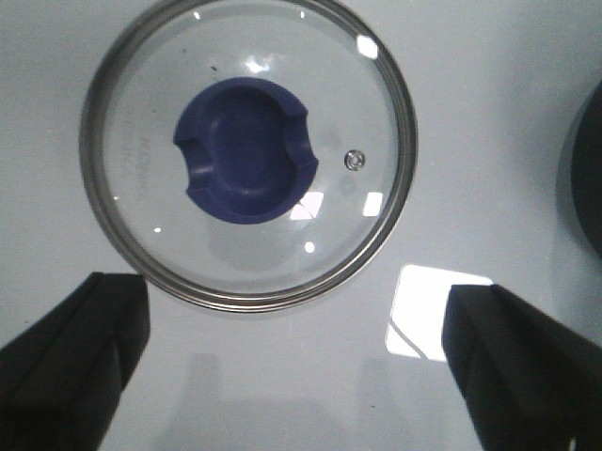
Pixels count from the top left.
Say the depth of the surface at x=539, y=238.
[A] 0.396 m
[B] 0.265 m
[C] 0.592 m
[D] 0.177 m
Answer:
B
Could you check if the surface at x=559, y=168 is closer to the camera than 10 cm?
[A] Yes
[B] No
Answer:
B
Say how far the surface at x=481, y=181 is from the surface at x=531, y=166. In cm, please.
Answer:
2.9 cm
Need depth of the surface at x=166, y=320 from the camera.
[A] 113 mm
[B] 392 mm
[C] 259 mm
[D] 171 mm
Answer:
C
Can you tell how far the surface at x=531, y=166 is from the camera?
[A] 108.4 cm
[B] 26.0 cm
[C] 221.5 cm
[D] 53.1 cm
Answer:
B
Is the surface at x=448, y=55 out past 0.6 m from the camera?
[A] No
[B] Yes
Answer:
A
